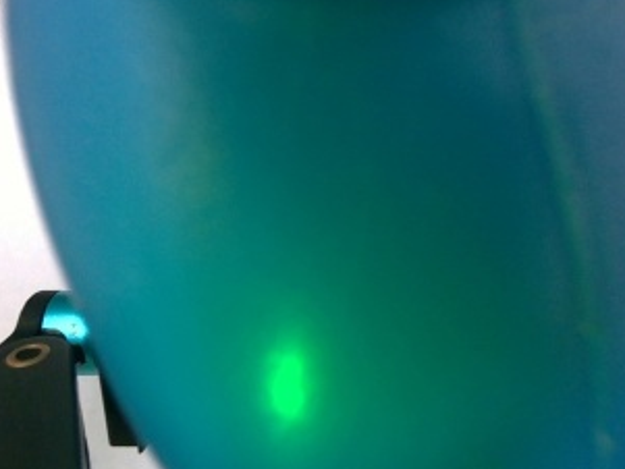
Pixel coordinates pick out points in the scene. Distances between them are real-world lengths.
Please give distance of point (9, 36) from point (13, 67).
2.2 cm.
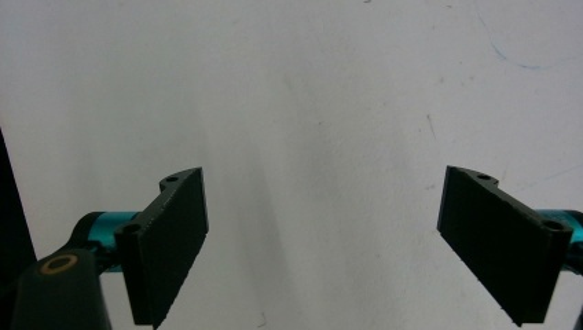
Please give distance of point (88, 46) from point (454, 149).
22.9 cm.
